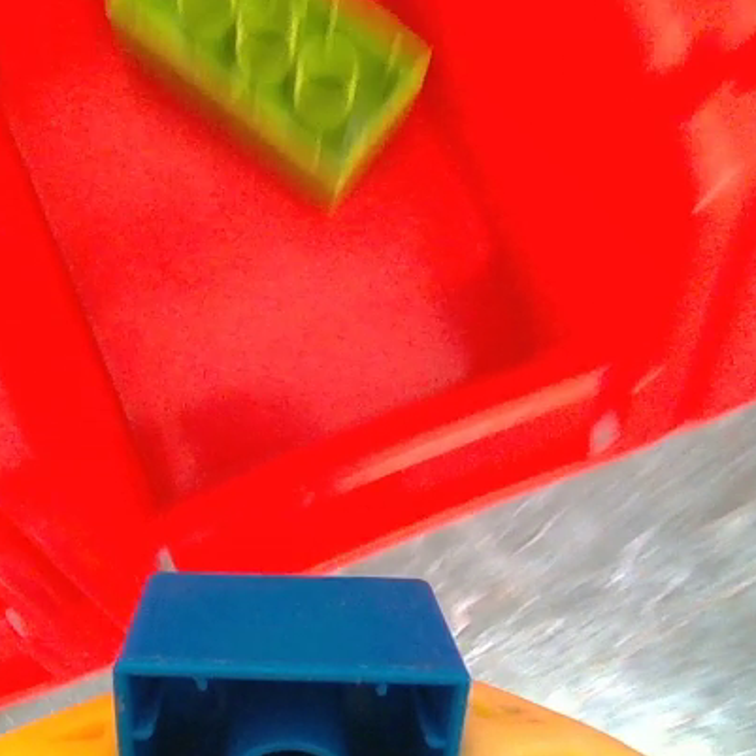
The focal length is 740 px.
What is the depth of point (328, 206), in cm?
17.9
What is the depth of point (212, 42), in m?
0.158
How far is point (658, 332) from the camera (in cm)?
13.2
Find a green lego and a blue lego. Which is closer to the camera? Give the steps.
Green lego: pixel (315, 74), depth ≈ 15.9 cm
Blue lego: pixel (289, 706), depth ≈ 7.3 cm
Comparison: 7.3 < 15.9
Closer to the camera: blue lego
